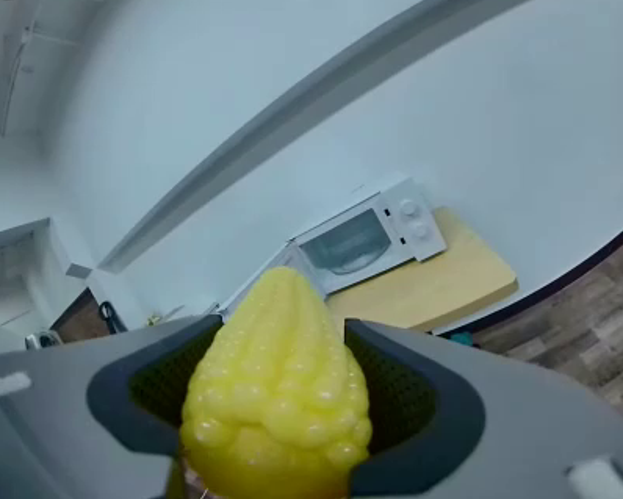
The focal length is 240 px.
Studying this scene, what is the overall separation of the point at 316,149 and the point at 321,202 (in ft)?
0.834

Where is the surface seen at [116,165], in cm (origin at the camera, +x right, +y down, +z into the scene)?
(-130.2, -52.8, 119.8)

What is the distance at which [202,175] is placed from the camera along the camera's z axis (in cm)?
123.1

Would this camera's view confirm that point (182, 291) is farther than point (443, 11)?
Yes

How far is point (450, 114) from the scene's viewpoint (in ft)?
2.700

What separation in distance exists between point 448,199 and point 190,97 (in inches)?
51.51

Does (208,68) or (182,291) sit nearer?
(208,68)

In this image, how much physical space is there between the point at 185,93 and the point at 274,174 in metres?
0.625

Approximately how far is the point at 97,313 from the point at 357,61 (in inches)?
138.06

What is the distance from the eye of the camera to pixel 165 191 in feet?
3.781

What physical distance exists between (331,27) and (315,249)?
0.905 metres

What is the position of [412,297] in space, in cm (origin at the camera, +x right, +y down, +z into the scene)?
(26.6, 13.2, 61.3)

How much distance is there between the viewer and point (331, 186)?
1.075 metres

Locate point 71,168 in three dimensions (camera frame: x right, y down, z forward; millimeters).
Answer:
(-2116, -639, 1382)

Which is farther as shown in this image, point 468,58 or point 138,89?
point 138,89

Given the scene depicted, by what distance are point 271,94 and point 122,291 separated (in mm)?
2255

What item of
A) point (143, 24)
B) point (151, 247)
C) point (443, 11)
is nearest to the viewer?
point (443, 11)

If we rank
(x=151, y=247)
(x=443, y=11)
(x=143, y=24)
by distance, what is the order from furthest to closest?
(x=151, y=247) > (x=143, y=24) > (x=443, y=11)

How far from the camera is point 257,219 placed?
124.7cm

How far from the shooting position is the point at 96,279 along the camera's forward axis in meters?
1.767

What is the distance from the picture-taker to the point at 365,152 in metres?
0.976

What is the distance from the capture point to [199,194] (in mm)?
1288

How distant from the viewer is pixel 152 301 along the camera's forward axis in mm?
1865
